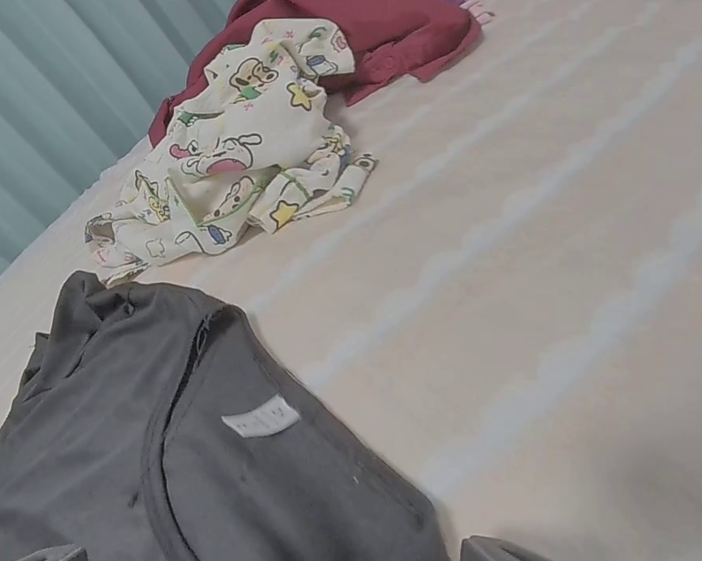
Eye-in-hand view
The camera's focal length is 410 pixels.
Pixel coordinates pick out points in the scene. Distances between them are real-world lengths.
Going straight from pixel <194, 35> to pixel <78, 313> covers 143.8 centimetres.
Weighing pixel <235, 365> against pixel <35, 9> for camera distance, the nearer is pixel <235, 365>.
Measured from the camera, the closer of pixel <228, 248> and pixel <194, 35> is pixel <228, 248>.
